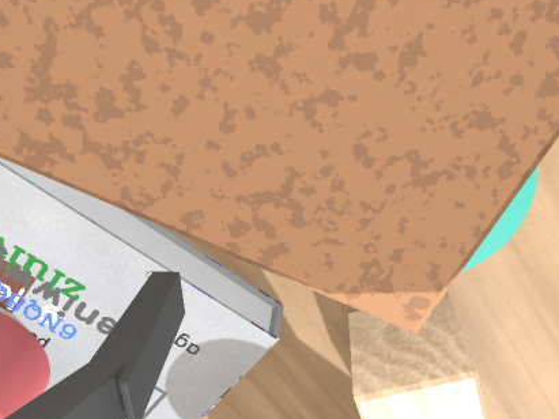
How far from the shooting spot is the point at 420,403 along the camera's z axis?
0.401 feet

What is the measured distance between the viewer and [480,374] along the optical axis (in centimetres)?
16.1

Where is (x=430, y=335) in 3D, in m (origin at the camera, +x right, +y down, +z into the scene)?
(0.039, 0.032, 0.133)

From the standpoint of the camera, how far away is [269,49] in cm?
2.9

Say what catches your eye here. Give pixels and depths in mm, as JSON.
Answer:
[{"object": "book", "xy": [64, 274], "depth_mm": 136}, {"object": "block", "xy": [416, 384], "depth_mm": 121}]

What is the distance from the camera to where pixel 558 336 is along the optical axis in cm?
15.3

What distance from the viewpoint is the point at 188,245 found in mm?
148

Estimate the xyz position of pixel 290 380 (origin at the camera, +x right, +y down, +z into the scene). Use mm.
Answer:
(4, 54, 167)

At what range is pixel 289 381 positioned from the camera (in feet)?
0.549

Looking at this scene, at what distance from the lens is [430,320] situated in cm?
13.9

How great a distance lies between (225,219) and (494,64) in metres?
0.018

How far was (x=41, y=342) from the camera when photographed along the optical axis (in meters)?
0.146
